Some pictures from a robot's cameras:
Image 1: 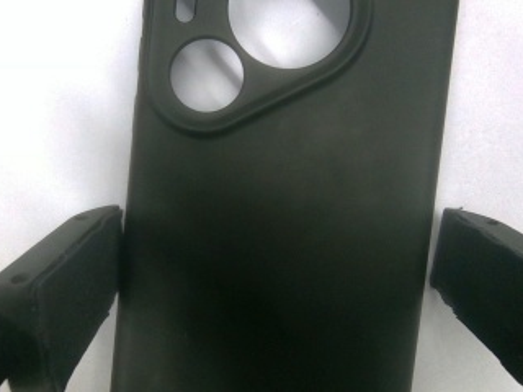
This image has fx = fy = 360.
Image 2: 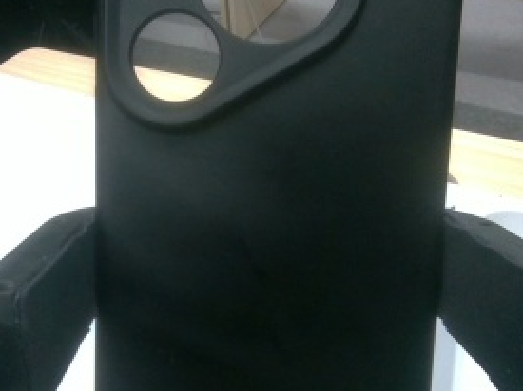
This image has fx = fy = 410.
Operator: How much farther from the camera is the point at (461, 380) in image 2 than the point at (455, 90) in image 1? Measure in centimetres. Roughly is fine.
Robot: 12 cm.
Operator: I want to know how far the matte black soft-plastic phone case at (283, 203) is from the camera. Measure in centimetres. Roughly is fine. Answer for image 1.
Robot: 8 cm.
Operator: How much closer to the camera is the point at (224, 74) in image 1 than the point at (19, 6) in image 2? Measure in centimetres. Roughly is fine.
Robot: 110 cm.
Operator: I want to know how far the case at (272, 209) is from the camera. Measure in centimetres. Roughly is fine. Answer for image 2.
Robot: 8 cm.
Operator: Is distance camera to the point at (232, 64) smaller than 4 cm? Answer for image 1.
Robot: No.
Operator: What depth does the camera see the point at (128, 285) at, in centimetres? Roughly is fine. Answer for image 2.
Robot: 8 cm.
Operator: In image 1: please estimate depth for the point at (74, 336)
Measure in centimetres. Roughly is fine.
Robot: 6 cm.
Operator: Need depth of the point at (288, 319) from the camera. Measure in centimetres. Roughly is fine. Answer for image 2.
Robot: 8 cm.
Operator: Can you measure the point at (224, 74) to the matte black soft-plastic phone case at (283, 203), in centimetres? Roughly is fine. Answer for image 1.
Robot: 4 cm.
